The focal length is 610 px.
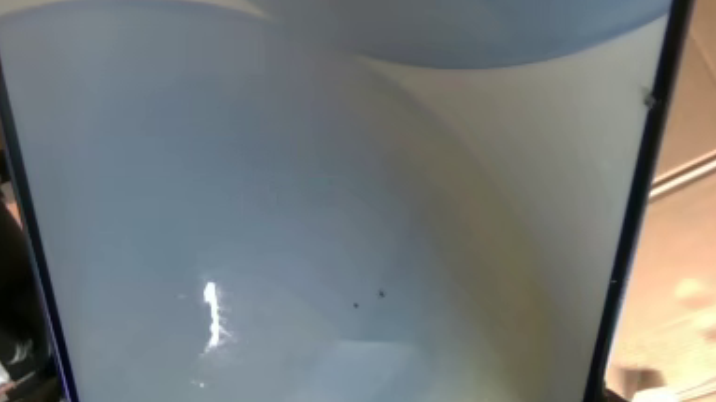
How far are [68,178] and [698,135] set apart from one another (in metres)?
0.88

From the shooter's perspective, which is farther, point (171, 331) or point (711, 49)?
point (711, 49)

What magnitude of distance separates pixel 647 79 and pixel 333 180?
36 mm

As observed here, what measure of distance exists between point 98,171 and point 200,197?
0.01 meters

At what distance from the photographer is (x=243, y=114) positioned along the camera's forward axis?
68 millimetres

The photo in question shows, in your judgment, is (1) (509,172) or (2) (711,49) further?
(2) (711,49)

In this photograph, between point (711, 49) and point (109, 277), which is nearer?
point (109, 277)

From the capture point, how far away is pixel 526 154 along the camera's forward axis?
0.232 ft

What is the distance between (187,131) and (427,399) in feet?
0.16

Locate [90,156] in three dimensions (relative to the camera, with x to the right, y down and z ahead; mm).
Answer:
(-31, -5, 69)

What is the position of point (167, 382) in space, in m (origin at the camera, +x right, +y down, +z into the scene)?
(-0.026, 0.025, 0.083)

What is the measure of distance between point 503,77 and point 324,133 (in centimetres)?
2.1

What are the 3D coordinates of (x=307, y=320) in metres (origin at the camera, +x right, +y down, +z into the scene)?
(-0.007, 0.015, 0.078)

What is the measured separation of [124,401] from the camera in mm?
84

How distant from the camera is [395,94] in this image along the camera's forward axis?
0.07m

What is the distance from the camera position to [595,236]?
7.5 centimetres

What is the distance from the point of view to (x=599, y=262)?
76 millimetres

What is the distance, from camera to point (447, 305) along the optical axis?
78mm

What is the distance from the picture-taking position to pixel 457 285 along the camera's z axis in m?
0.08

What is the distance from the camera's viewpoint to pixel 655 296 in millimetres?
885

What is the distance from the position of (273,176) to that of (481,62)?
27mm
